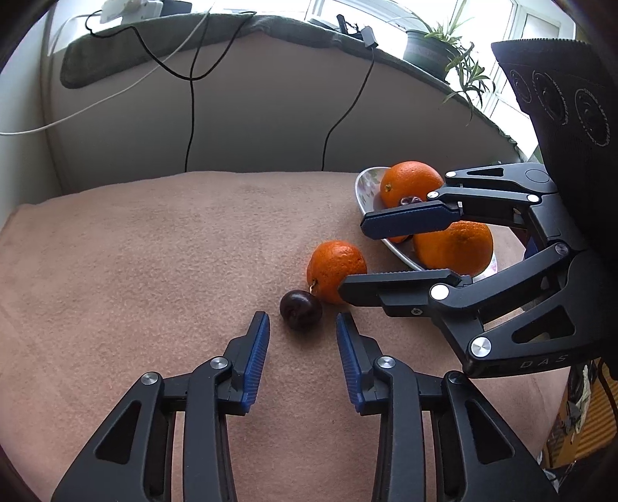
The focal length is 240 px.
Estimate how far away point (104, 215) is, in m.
0.155
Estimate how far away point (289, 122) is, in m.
0.344
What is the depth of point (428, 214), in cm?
11.8
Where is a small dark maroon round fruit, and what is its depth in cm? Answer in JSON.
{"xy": [299, 307], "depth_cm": 13.3}
